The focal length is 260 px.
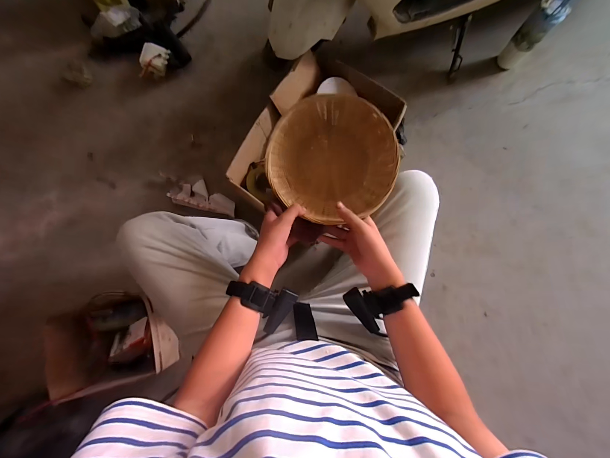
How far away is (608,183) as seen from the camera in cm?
85.8

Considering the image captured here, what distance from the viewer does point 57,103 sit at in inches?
40.63

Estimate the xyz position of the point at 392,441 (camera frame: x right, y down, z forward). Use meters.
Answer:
(0.068, 0.166, 0.205)

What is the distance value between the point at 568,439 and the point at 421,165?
3.311 feet

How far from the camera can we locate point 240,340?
34.9 centimetres

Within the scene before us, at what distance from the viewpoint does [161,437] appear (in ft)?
0.77

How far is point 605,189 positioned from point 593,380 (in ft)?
2.04

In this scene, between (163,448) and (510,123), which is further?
(510,123)

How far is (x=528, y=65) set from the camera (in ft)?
3.28

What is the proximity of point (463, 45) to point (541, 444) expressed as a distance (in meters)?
1.38

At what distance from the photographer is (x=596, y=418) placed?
32.11 inches

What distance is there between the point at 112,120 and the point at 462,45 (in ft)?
4.53

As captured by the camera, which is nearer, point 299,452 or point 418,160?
point 299,452

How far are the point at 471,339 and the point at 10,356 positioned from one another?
169.0 centimetres

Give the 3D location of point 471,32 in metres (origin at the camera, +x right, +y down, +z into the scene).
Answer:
(0.617, -0.728, 0.968)

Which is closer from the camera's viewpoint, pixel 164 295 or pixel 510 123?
pixel 164 295

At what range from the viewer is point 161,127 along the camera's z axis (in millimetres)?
1038

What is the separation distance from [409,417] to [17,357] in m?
1.46

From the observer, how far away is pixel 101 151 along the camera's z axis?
3.321 feet

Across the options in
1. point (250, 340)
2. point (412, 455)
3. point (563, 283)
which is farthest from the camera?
point (563, 283)

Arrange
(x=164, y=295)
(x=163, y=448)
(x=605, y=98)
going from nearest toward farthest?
(x=163, y=448) < (x=164, y=295) < (x=605, y=98)

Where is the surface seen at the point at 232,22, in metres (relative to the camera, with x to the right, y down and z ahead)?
(-0.310, -0.877, 1.113)

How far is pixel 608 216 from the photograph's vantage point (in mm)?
886
